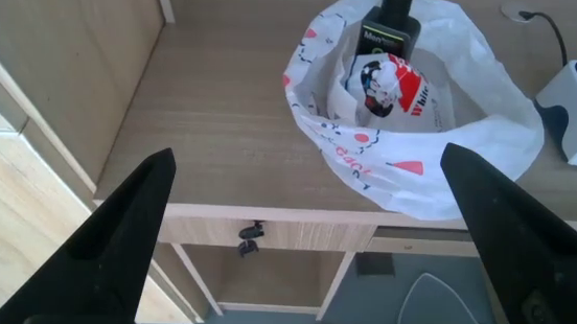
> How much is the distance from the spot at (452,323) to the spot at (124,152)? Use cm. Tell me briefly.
~99.0cm
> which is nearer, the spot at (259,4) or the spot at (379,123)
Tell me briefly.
The spot at (379,123) is the nearer one.
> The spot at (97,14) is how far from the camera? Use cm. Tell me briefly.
Close to 36.9cm.
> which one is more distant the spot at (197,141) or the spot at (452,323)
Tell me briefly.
It's the spot at (452,323).
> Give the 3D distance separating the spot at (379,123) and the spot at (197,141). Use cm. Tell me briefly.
The distance is about 21.6cm.
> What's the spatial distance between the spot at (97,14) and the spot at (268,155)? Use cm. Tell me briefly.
Estimated: 24.0cm.
